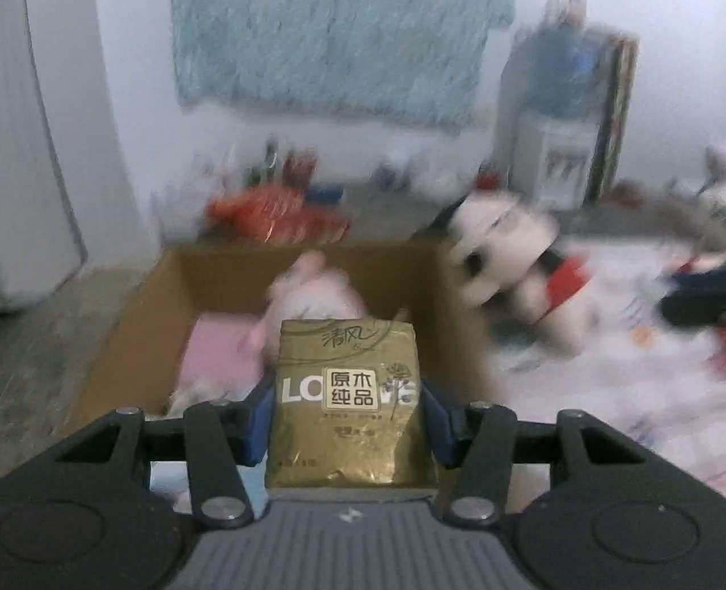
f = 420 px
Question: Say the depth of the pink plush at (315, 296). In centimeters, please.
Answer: The pink plush at (315, 296) sits about 37.3 centimeters away.

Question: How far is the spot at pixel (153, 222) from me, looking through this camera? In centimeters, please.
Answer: It's roughly 142.5 centimeters from the lens.

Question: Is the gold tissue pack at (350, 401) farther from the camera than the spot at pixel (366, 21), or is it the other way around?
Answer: The spot at pixel (366, 21).

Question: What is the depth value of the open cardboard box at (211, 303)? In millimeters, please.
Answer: Depth: 426 millimeters.

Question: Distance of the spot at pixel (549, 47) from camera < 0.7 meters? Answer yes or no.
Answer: No.

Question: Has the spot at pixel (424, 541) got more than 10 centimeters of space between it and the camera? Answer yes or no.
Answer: No.

